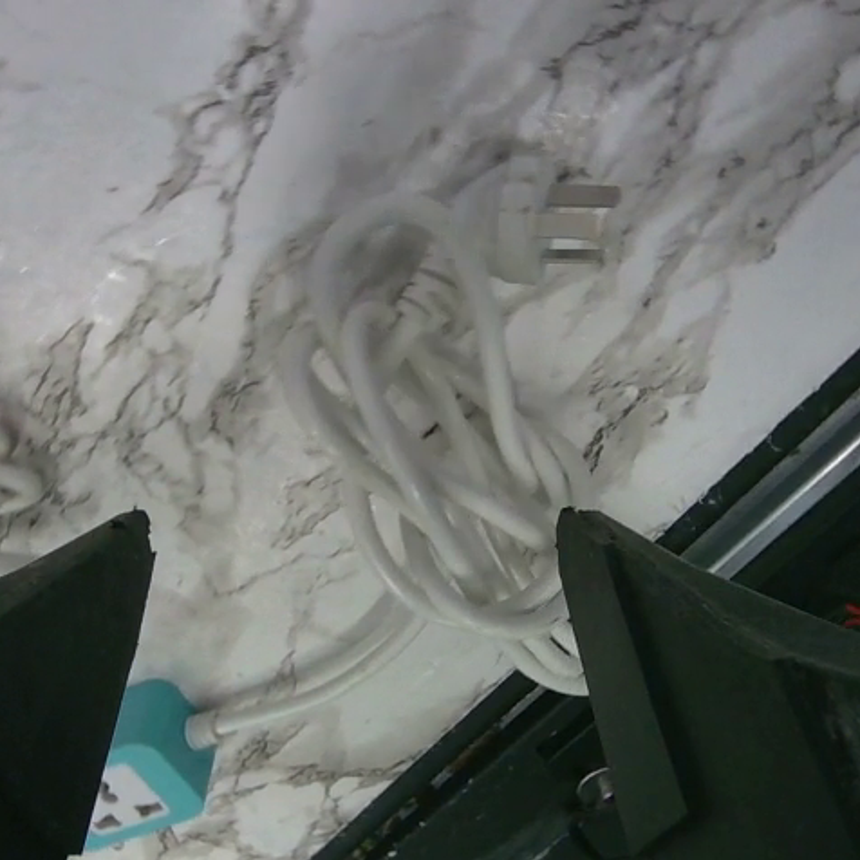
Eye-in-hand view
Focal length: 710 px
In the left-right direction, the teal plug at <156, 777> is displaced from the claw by 8 centimetres to the left.
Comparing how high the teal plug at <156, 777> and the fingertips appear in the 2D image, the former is lower.
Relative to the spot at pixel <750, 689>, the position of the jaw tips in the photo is higher.
